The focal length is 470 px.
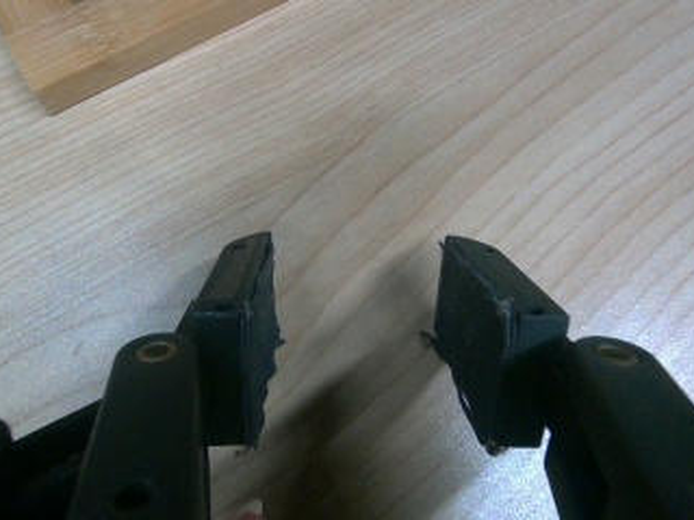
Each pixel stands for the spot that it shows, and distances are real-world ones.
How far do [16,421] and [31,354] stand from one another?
0.58 inches

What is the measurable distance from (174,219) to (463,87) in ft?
0.286

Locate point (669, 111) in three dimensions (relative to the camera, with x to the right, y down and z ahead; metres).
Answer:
(0.089, -0.041, 0.137)

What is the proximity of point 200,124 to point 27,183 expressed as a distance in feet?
0.155

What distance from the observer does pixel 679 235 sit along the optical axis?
0.124 meters

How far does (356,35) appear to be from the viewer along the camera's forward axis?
0.452 feet

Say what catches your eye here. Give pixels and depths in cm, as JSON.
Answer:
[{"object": "rack", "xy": [116, 37], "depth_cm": 11.9}]

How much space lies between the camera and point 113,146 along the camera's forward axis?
121mm

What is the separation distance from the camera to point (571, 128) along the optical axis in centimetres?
13.3

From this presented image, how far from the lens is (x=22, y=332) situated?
0.342ft

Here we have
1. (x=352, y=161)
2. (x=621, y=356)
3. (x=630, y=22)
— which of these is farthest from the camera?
(x=630, y=22)

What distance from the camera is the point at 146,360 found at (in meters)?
0.065

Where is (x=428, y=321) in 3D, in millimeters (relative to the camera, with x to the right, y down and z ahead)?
(19, 15, 112)

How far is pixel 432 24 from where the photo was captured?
0.462 feet

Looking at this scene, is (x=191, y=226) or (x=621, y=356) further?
(x=191, y=226)

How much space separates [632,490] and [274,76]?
4.77 inches

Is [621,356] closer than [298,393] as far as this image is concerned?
Yes

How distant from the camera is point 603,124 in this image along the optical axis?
13.4cm
